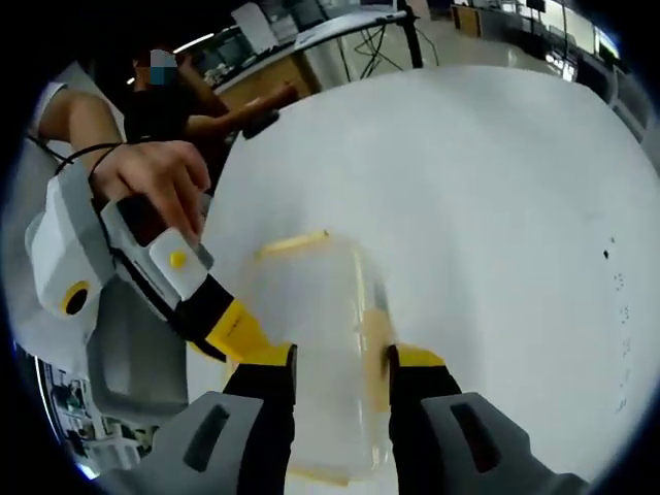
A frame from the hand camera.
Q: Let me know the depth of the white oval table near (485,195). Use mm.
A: 192
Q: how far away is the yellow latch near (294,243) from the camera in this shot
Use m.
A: 0.248
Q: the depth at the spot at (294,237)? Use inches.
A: 10.0
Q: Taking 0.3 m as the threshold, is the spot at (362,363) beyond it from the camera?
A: nope
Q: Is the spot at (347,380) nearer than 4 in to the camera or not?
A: nope
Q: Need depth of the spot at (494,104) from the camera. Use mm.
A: 238
